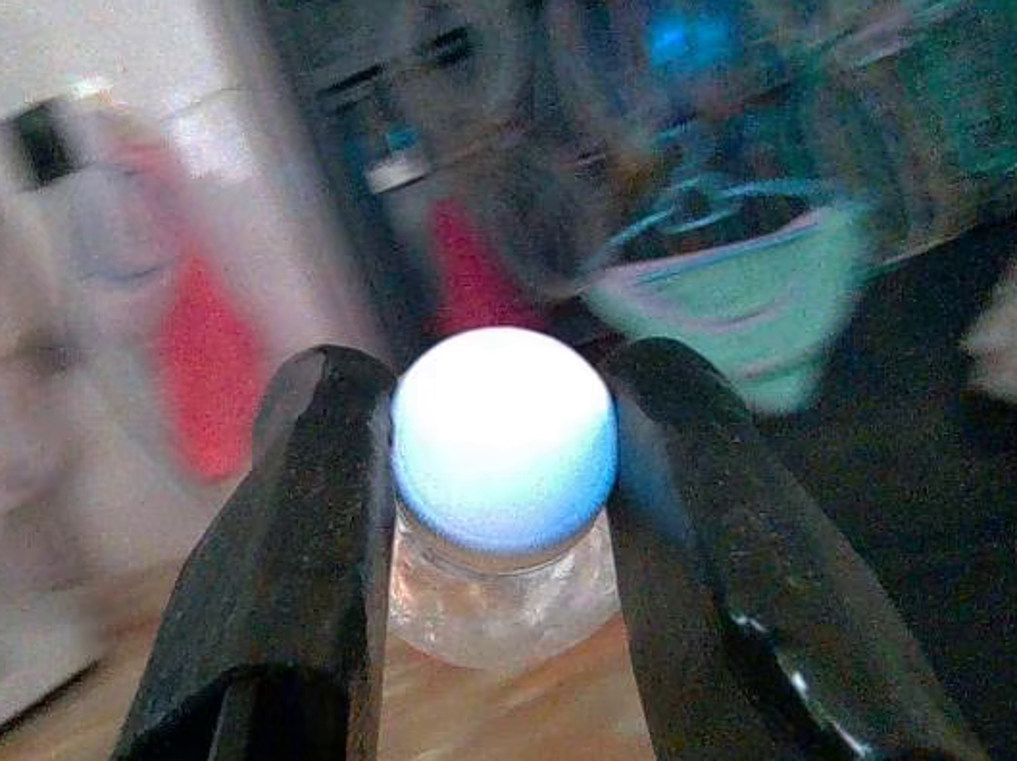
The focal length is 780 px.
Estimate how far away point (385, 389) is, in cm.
9.0
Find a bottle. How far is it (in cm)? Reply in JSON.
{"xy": [477, 529], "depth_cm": 8.5}
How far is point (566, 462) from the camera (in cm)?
8.5
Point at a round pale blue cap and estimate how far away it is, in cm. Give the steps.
Location: (502, 414)
Endpoints: (504, 327), (504, 558)
Size in the image = 558 - 327 = 231 px
True size ≈ 2.7 cm
Depth = focal length * true size / size in the image = 780 * 2.7 / 231 = 9.1 cm
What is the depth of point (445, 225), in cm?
88.2
